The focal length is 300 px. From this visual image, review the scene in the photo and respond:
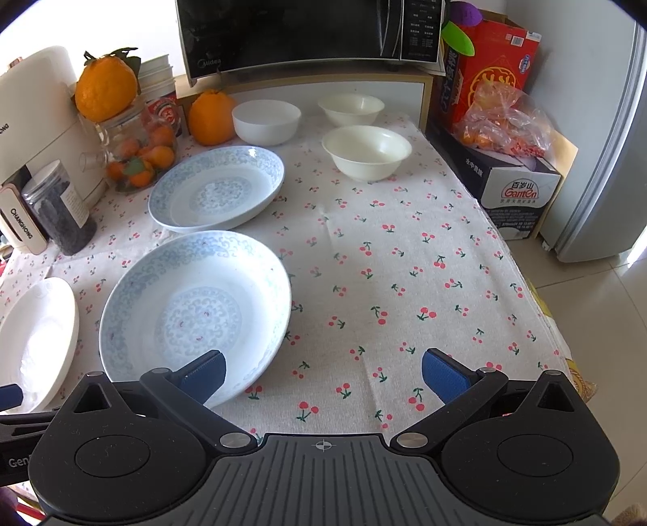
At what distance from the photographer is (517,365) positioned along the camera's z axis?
0.691 feet

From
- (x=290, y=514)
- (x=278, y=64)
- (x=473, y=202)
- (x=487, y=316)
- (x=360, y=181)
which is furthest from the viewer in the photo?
(x=278, y=64)

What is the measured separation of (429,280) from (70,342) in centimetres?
34.7

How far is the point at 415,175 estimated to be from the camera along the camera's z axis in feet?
1.249

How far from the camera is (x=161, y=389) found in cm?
7.5

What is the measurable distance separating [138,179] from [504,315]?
1.621ft

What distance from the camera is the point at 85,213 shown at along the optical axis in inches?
12.27

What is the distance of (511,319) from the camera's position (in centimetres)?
24.1

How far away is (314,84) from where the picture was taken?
485mm

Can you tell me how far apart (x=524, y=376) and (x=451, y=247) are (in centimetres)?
15.2

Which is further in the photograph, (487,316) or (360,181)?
(360,181)

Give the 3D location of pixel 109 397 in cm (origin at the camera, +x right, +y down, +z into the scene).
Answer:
(-5.8, 3.2, 6.1)

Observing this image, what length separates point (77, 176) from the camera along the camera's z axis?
1.009ft

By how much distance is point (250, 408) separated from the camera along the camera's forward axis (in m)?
0.202

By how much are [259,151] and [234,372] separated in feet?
0.972

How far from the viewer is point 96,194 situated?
1.215 feet

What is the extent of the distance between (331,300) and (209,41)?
45.4 centimetres

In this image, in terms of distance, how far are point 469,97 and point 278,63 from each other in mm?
479

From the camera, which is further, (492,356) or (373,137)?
(373,137)

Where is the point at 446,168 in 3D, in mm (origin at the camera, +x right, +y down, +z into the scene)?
(175, -160, 390)

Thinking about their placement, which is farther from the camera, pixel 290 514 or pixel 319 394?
pixel 319 394

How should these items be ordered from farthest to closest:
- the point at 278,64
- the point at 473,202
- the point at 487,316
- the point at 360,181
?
the point at 278,64, the point at 360,181, the point at 473,202, the point at 487,316

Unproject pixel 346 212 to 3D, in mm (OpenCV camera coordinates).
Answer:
(24, -75, 332)
